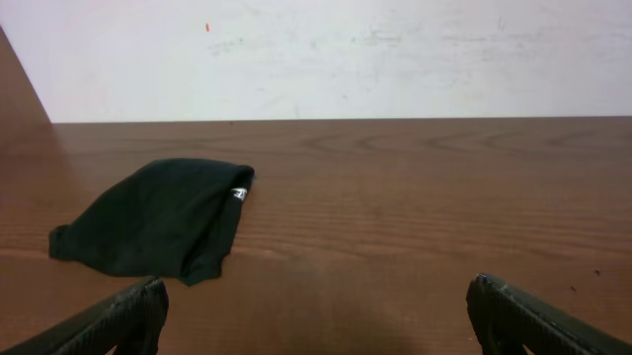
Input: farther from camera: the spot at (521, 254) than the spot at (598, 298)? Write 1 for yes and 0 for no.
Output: 1
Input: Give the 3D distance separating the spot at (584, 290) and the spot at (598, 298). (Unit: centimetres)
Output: Best guess: 1.1 cm.
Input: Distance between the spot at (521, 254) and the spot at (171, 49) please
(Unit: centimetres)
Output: My estimate is 58.3 cm.
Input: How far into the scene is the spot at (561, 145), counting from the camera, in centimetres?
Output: It's 50.0 cm away.
